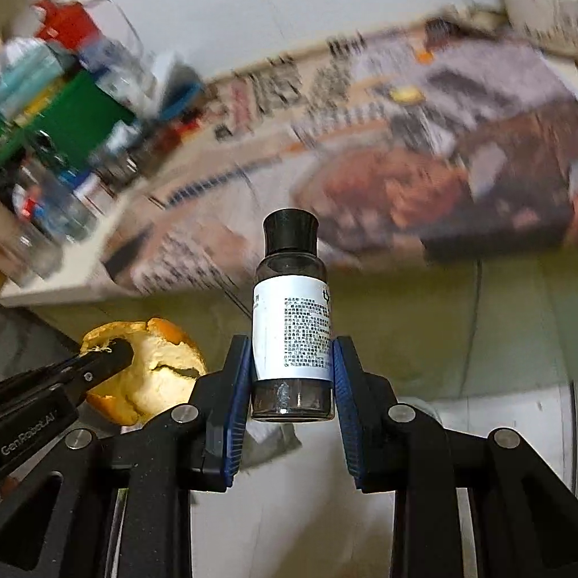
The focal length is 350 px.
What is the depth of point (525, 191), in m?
0.273
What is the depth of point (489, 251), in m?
0.276
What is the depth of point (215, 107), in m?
0.716
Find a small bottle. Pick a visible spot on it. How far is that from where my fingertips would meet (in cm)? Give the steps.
Where the fingertips would meet: pixel (290, 357), depth ≈ 12.9 cm
Small bottle: pixel (292, 332), depth ≈ 10.7 cm
Ahead = object depth − fingertip depth = 10.7 − 12.9 = -2.2 cm
Right of the fingertips ≈ 0.1 cm
Down from the fingertips ≈ -1.4 cm
Distance = √(ahead² + right² + down²) = √((-2.2)² + 0.1² + (-1.4)²) = 2.6 cm
